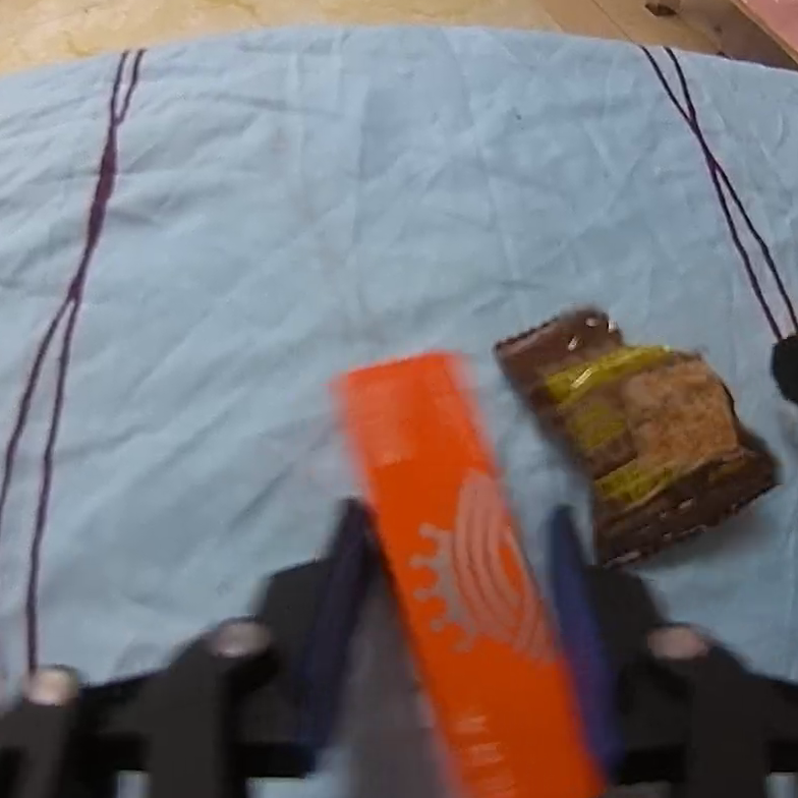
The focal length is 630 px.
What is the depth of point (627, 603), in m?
0.091
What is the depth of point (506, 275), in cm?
16.4
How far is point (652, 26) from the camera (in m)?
1.576
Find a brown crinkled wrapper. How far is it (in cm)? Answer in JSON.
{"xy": [651, 425], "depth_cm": 12.8}
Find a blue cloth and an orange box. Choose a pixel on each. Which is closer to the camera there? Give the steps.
Blue cloth: pixel (330, 201), depth ≈ 17.0 cm
Orange box: pixel (482, 636), depth ≈ 10.0 cm
Depths: 10.0 < 17.0
Closer: orange box
